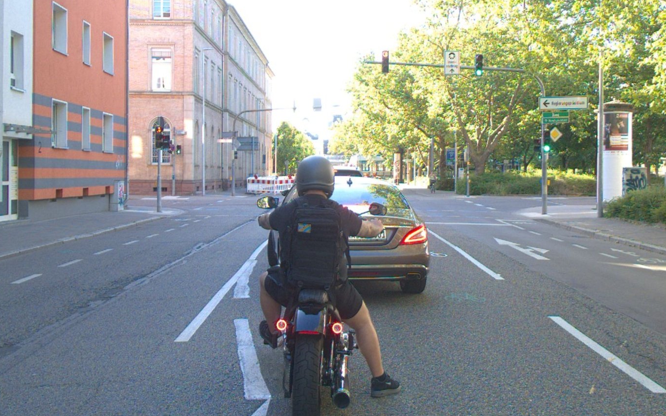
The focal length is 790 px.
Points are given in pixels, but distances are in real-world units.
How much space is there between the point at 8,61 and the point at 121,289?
11.8 m

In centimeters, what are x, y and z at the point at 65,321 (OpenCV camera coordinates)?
(-285, 115, 856)

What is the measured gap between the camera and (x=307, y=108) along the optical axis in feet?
169

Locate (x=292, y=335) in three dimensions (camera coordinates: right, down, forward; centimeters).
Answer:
(-28, 85, 557)

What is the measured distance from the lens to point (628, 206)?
2411 centimetres

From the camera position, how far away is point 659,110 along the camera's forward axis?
21490 millimetres

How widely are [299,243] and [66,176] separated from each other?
2105 centimetres

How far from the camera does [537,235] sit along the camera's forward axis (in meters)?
20.2

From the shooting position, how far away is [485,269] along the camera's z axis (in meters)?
12.5

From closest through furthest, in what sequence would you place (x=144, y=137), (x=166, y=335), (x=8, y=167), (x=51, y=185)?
(x=166, y=335) < (x=8, y=167) < (x=51, y=185) < (x=144, y=137)

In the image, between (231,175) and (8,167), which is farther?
(231,175)

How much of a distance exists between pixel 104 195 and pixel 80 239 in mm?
10945

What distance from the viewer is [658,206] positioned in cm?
2253

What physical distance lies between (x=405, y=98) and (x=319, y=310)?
215 feet

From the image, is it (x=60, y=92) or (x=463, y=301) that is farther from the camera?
(x=60, y=92)

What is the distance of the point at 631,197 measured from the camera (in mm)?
24198

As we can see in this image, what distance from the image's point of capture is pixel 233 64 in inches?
2522

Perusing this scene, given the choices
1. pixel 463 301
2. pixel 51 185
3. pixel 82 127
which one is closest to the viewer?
pixel 463 301

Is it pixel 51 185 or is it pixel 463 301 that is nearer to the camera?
pixel 463 301

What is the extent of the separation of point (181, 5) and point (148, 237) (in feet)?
105

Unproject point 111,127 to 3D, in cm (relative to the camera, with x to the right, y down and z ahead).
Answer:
(-825, -287, 2960)

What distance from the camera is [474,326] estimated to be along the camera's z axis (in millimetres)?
7951

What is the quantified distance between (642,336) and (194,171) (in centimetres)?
4266
